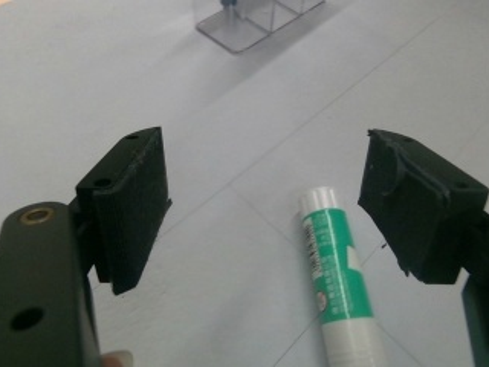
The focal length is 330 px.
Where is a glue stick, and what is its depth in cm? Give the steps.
Pixel: (349, 328)
Endpoints: (315, 285), (361, 274)
Size in pixels = √((361 - 315)² + (285 - 274)²) = 47 px
Real size ≈ 2.3 cm
Distance from the camera = focal length × real size / size in pixels = 330 × 2.3 / 47 = 16.1 cm
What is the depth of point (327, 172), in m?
0.22
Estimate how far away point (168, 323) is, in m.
0.17
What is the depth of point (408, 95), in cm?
26.2
